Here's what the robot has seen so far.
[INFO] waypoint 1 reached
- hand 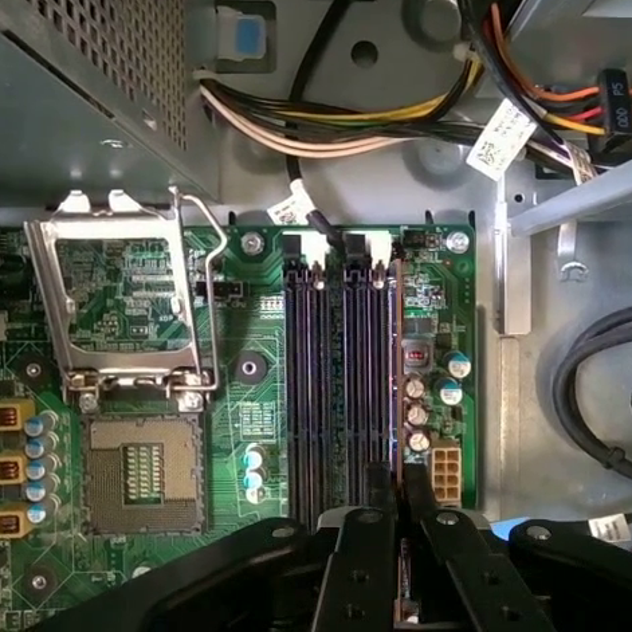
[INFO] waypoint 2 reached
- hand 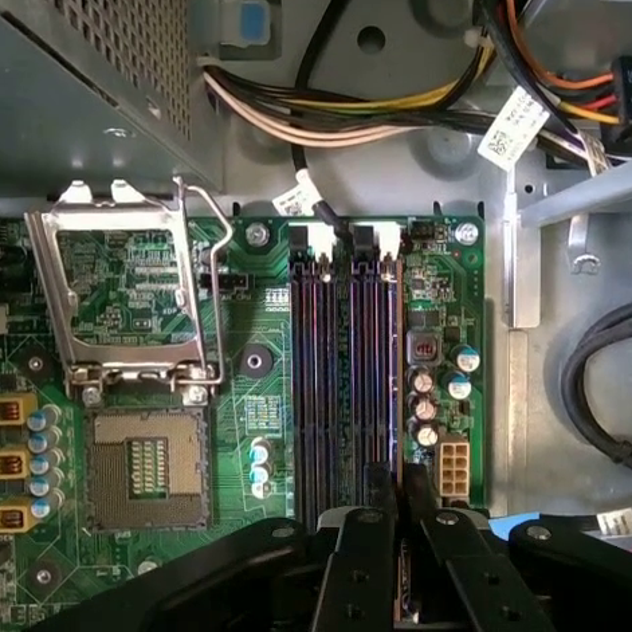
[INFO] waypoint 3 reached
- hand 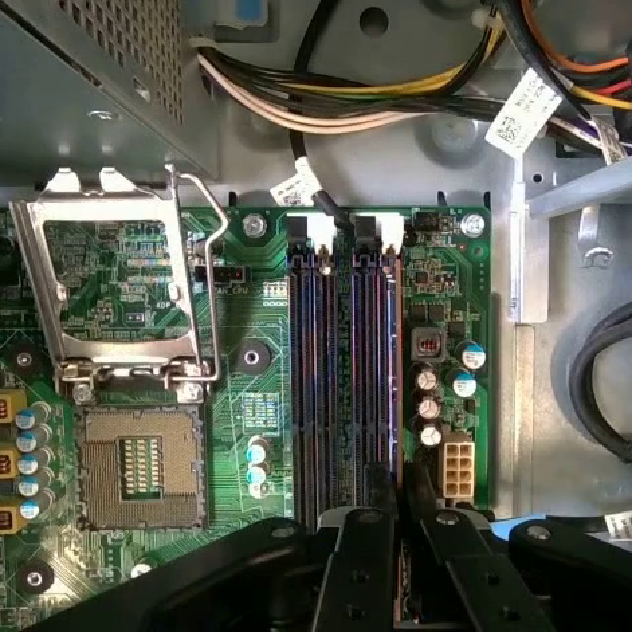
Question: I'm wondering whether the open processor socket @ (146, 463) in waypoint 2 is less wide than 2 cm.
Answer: No

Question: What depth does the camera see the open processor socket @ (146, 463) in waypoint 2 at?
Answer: 18.4 cm

